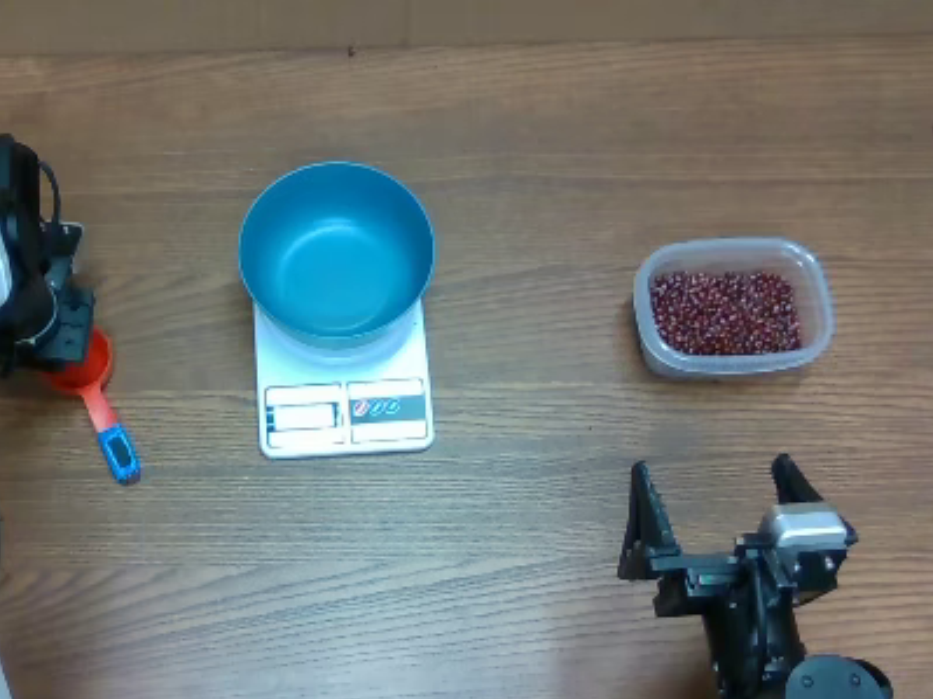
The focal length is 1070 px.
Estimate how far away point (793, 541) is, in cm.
74.6
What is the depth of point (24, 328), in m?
0.82
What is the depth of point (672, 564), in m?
0.69
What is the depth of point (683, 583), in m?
0.68
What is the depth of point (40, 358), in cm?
86.2
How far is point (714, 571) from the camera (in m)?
0.69
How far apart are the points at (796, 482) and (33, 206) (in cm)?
58.0
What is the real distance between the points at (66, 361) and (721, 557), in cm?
51.2
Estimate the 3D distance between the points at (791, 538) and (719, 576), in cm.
9.8
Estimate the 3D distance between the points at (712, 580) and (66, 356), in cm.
51.3
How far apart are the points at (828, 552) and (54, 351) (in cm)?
59.1
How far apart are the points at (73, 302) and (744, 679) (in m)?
0.57
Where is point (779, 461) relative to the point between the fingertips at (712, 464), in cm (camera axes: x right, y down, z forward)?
4.7, -0.2, -0.2
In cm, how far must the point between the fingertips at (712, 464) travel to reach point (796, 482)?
5.5
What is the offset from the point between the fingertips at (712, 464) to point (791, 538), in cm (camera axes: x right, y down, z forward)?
5.4, 5.2, -0.5
